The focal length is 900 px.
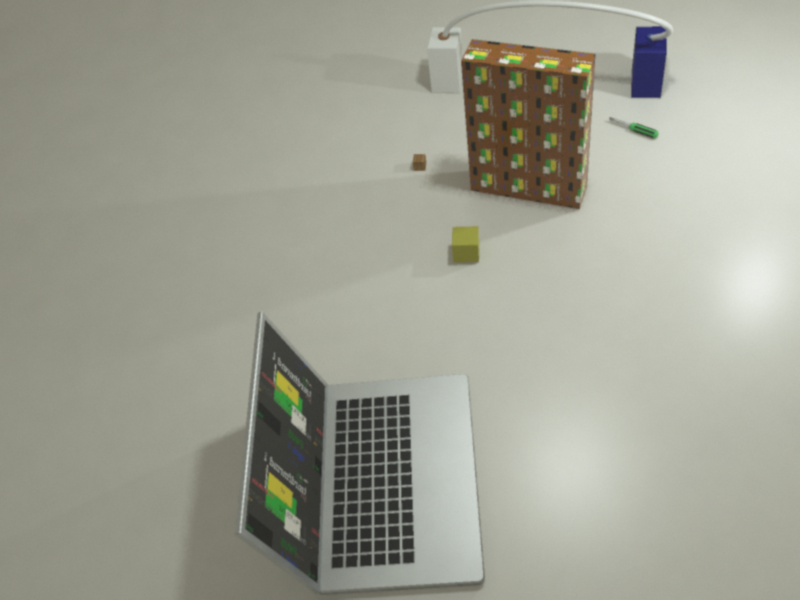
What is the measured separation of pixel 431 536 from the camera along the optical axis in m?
1.209

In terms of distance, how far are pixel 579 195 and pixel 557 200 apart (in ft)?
0.142

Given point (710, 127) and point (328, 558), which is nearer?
point (328, 558)

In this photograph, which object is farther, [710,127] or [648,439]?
[710,127]

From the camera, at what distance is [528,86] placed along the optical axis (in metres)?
1.402

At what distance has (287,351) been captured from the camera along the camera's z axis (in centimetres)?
128.1

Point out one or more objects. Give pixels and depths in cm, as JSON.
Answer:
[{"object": "box", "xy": [528, 121], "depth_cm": 145.6}, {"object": "block", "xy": [465, 244], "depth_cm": 149.0}]

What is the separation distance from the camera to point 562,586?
3.801ft

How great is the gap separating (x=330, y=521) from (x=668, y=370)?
1.784 ft

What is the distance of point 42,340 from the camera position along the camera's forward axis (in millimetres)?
1523

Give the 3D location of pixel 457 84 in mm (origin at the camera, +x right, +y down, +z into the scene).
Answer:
(114, -427, 1788)

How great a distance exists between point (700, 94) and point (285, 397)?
1.021m

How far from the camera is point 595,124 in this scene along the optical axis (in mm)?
1701

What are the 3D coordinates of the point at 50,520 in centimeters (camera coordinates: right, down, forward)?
(-50.6, 31.9, 130.5)

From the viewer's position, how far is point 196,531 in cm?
126.7

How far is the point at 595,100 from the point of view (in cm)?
174.4

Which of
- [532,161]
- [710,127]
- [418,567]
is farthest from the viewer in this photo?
[710,127]

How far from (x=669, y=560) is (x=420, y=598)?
325 millimetres
